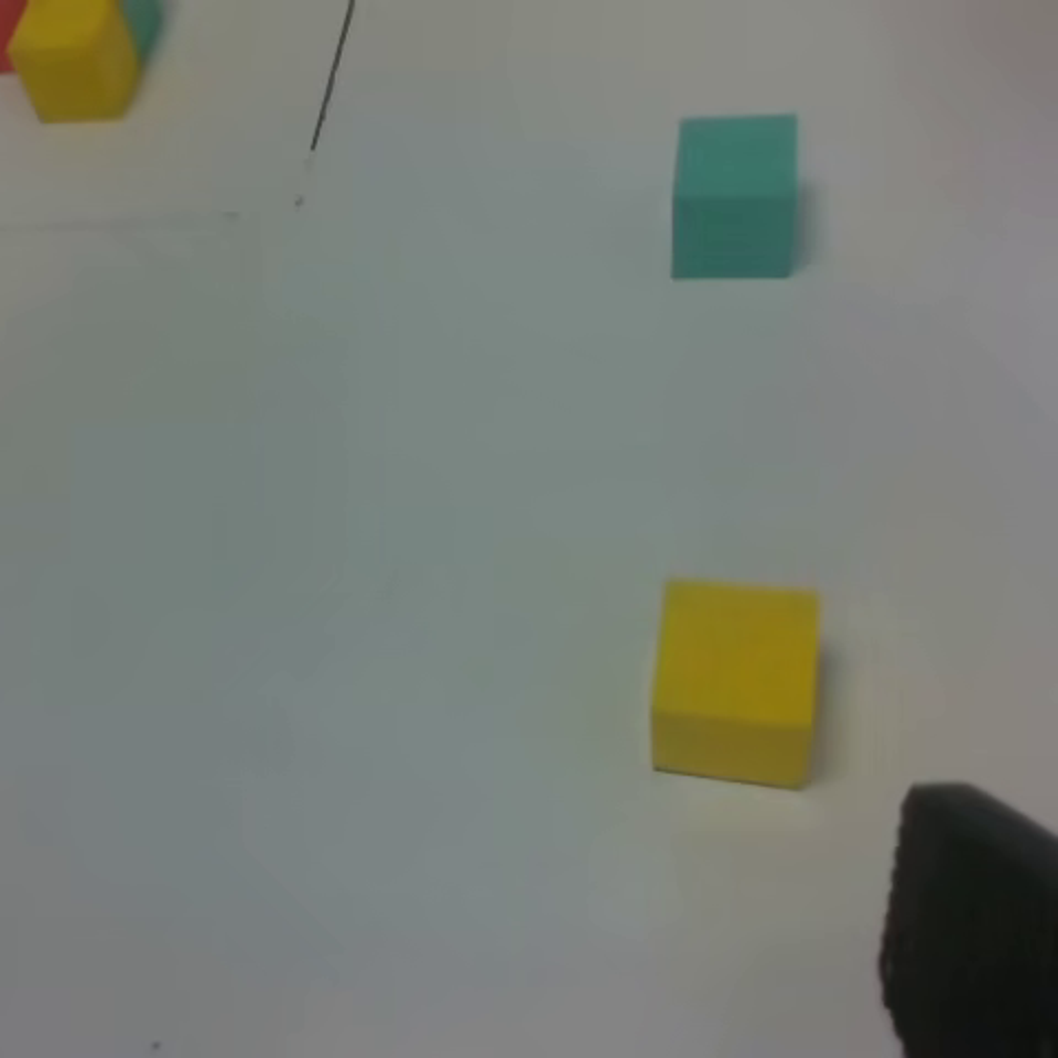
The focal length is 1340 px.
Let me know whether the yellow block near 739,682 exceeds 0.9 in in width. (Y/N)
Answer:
Y.
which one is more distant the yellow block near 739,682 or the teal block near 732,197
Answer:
Of the yellow block near 739,682 and the teal block near 732,197, the more remote from the camera is the teal block.
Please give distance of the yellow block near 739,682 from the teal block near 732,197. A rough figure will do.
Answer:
The distance of the yellow block near 739,682 from the teal block near 732,197 is about 7 in.
